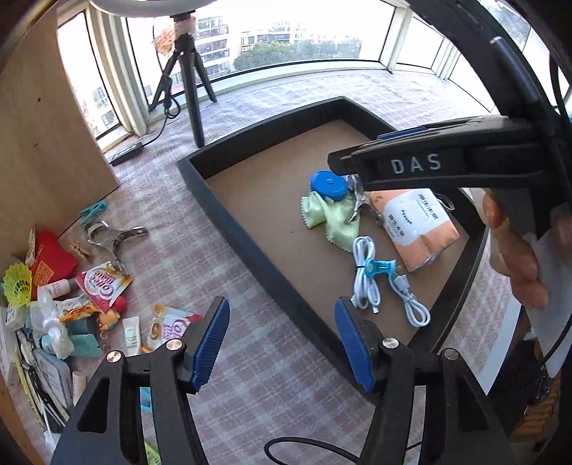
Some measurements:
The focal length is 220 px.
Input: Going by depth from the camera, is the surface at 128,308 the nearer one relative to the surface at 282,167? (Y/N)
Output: Y
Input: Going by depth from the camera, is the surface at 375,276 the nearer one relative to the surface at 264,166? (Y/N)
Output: Y
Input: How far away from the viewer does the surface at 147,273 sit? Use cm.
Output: 22.0
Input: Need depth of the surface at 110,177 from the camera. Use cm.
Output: 24.8
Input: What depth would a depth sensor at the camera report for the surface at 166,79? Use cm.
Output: 23.1
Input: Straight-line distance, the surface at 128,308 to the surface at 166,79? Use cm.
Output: 32.5
